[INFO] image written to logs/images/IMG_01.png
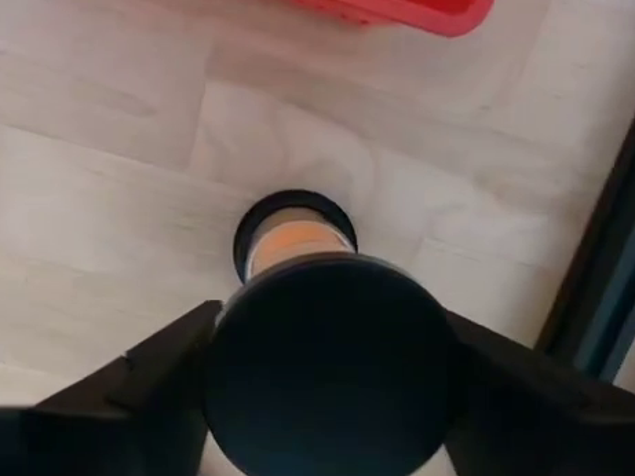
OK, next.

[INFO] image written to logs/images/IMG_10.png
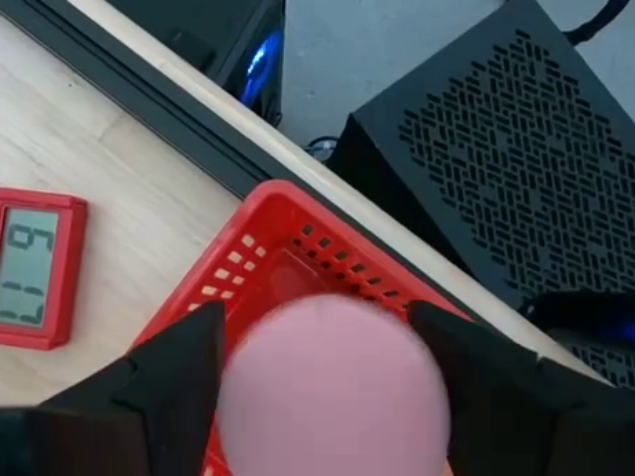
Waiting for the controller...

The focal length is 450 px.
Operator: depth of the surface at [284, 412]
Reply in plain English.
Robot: I'd estimate 82 mm.
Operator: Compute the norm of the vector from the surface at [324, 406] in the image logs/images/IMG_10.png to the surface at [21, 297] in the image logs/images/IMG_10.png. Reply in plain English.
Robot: Just about 143 mm.
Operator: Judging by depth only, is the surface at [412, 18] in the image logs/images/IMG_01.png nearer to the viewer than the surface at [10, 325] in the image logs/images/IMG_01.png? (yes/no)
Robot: Yes
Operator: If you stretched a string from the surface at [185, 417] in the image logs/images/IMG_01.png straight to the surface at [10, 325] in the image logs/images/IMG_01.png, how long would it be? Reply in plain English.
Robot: About 137 mm.
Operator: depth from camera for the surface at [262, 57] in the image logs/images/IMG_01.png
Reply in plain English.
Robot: 157 mm.
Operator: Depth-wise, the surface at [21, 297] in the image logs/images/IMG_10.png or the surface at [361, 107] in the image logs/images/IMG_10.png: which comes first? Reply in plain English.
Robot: That's the surface at [21, 297] in the image logs/images/IMG_10.png.
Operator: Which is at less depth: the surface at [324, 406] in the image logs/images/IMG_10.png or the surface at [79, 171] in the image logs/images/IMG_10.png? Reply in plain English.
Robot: The surface at [324, 406] in the image logs/images/IMG_10.png is closest.
